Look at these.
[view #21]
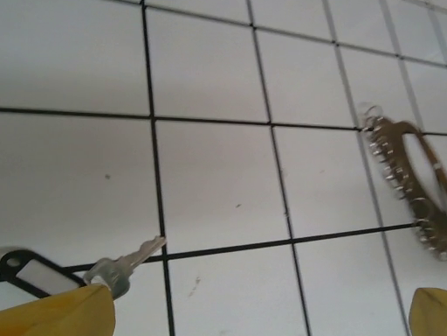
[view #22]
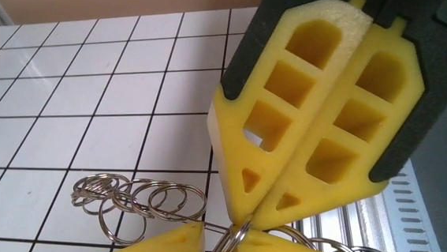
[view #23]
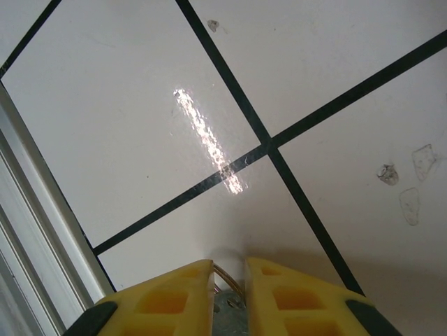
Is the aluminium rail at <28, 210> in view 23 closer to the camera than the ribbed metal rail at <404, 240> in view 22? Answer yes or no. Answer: yes
